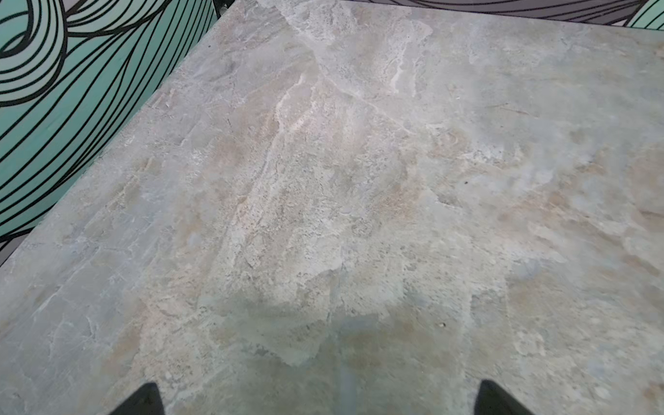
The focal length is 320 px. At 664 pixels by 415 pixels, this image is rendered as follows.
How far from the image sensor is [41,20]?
0.234m

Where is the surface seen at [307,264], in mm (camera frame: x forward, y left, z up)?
(187, 15, -31)

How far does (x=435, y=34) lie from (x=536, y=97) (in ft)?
0.363

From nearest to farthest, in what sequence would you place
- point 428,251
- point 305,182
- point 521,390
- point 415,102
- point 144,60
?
1. point 521,390
2. point 428,251
3. point 305,182
4. point 415,102
5. point 144,60

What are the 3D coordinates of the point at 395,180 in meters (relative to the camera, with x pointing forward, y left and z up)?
(0.220, -0.042, 0.017)

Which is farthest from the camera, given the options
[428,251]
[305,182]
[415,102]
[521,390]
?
[415,102]

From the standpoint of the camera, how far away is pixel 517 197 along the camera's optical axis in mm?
209

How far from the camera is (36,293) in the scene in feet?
0.585

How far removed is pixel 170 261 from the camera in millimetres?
189

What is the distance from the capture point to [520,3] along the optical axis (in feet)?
1.181

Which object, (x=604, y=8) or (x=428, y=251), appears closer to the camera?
(x=428, y=251)

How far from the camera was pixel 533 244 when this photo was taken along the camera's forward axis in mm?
191

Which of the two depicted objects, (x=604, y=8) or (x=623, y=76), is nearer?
(x=623, y=76)

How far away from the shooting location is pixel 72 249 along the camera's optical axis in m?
0.194

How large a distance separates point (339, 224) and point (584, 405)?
0.138 m

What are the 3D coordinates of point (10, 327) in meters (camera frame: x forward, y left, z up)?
(0.168, 0.173, -0.060)

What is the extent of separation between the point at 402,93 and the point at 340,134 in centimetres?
6.7

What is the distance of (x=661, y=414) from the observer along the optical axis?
0.145 meters

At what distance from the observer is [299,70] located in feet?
0.960

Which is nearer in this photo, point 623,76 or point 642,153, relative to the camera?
point 642,153

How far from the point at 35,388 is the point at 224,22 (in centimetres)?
32.8

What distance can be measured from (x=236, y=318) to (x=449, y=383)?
0.352 feet

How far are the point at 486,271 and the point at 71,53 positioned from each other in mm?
343
